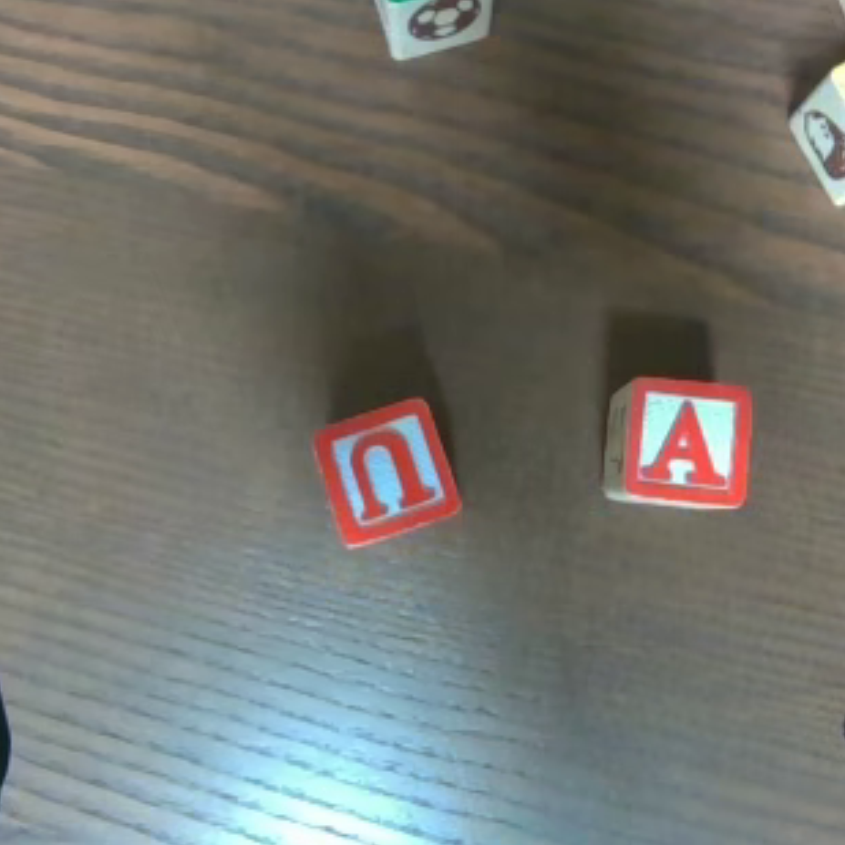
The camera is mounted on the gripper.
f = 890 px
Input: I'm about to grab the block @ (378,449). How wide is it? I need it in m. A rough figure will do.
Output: 0.03
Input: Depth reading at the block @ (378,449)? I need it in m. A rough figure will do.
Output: 0.22
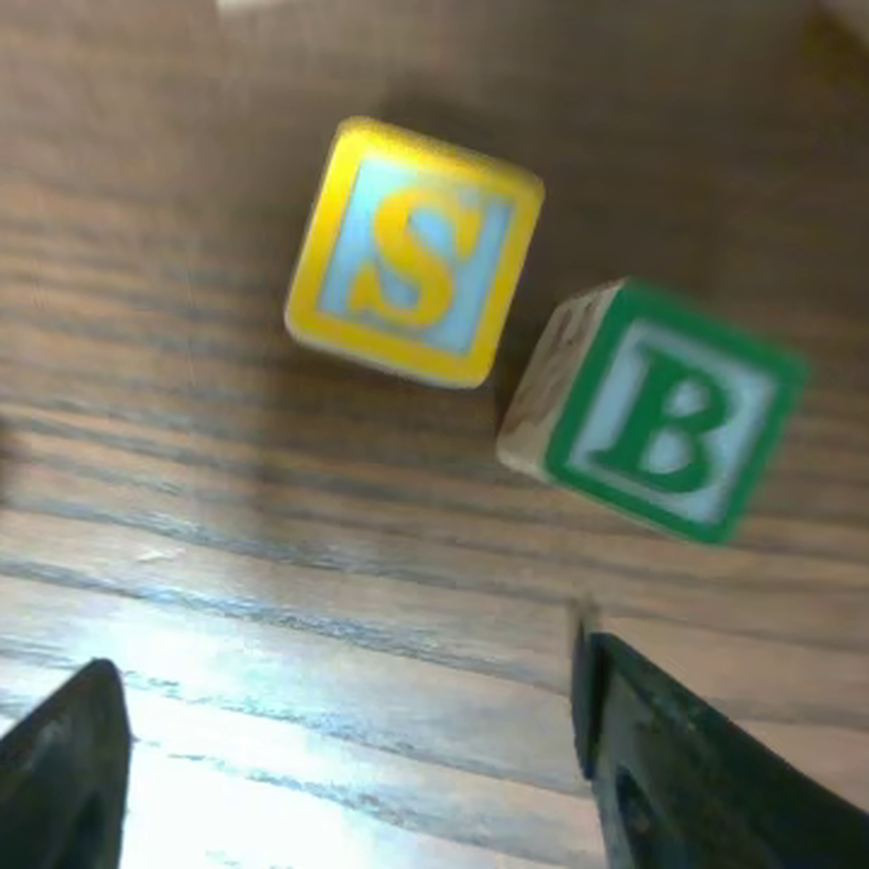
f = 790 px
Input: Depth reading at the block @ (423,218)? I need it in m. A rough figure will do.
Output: 0.11
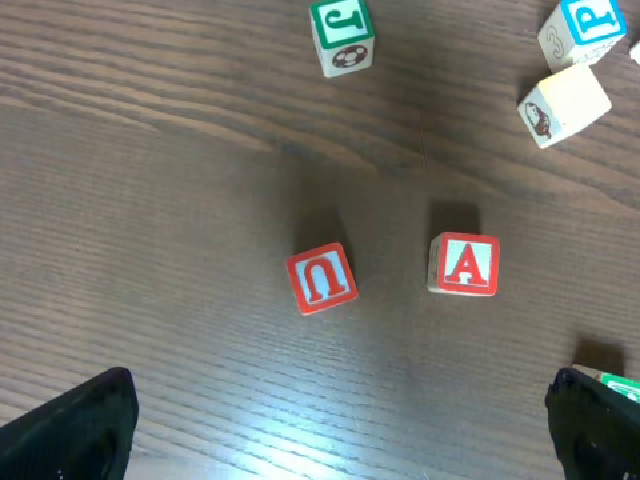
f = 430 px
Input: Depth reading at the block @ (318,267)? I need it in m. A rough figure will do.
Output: 0.22
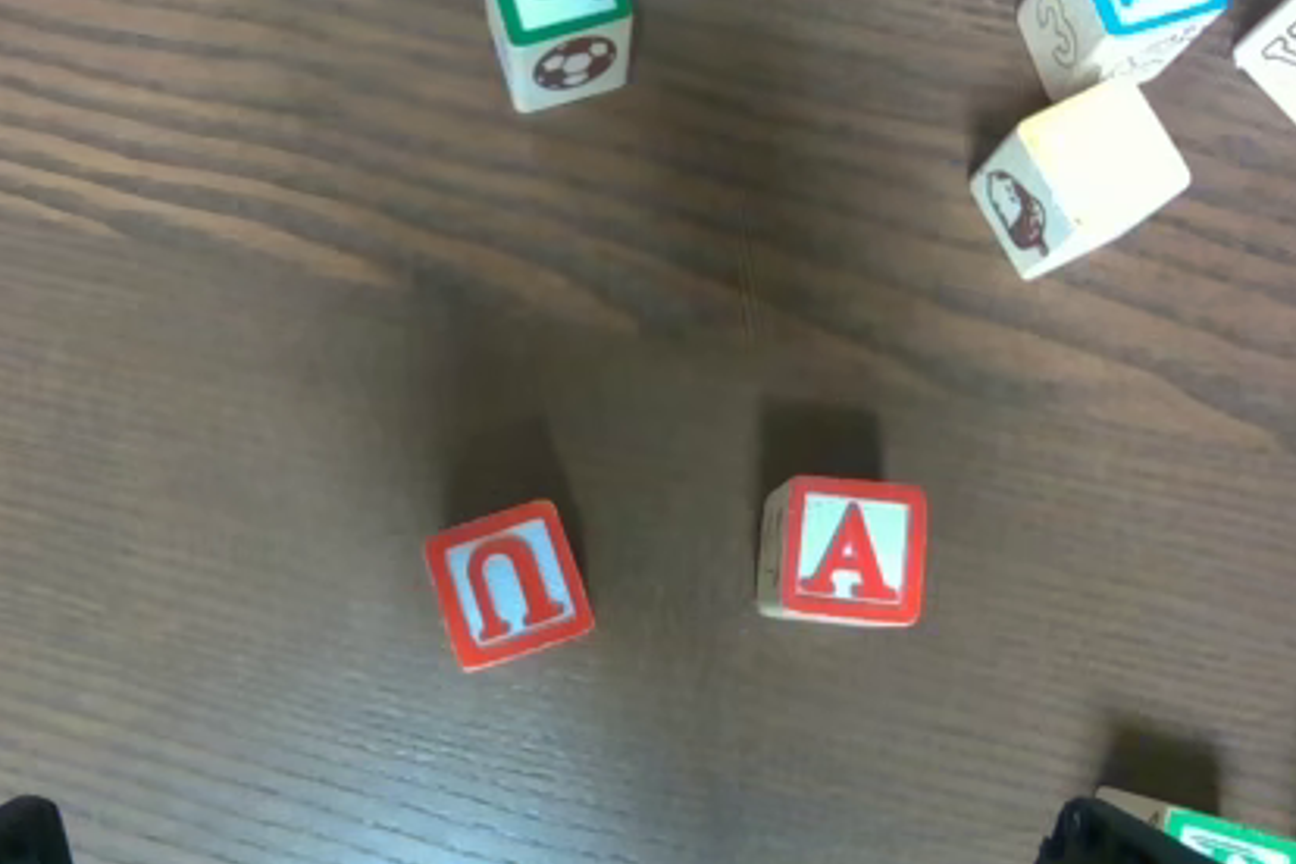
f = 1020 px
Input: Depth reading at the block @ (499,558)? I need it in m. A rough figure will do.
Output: 0.22
